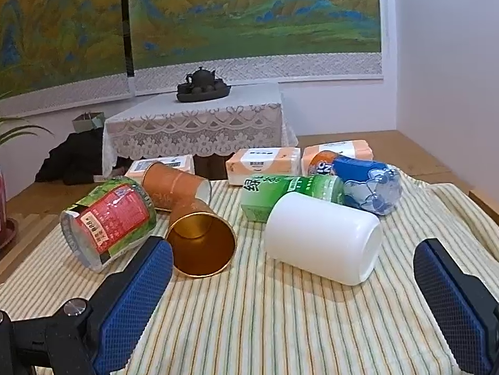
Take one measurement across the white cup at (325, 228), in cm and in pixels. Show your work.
Physical size ≈ 6.9 cm
Opposite edges: (311, 273), (334, 203)
Size in pixels = sqrt((334 - 311)^2 + (273 - 203)^2) = 74 px
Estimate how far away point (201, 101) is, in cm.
130.7
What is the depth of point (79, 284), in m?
0.282
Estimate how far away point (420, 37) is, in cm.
148.5
